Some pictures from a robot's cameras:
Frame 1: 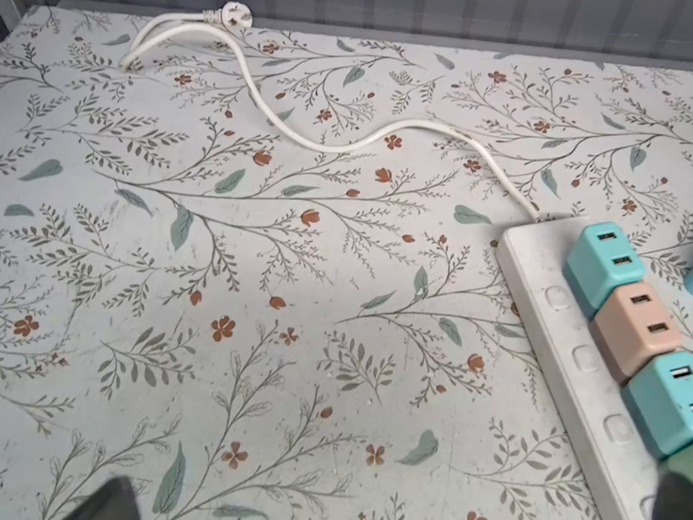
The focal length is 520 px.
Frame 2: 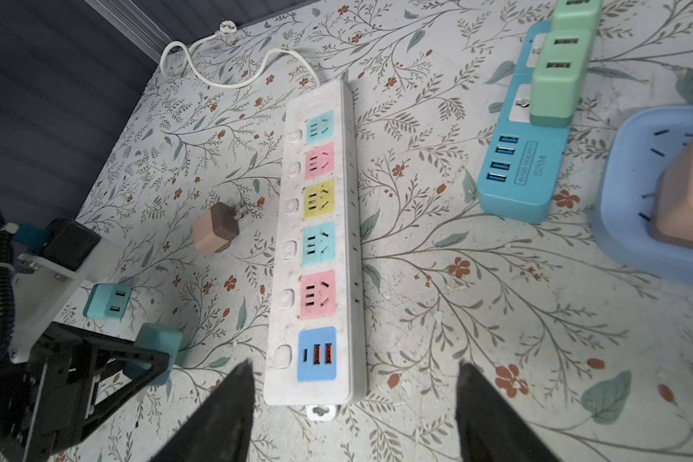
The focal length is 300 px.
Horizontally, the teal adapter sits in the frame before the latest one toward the right.
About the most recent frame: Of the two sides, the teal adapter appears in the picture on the left.
